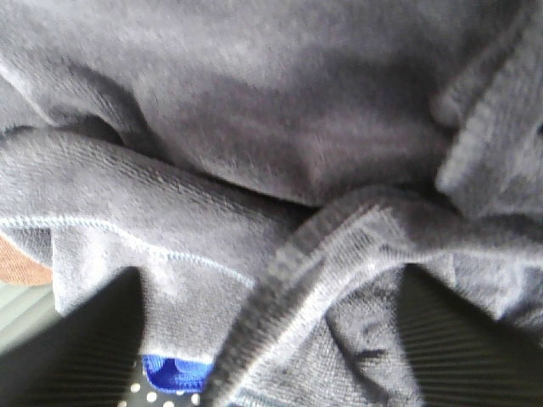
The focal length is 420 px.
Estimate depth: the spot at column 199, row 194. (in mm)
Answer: About 148 mm
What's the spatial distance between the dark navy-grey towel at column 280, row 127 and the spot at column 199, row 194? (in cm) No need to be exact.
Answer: About 4 cm
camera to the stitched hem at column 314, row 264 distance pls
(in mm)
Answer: About 109 mm
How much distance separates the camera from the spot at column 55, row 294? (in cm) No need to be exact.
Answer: About 20 cm
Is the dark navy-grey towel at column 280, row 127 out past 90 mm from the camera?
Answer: Yes
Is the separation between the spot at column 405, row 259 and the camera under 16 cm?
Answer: Yes
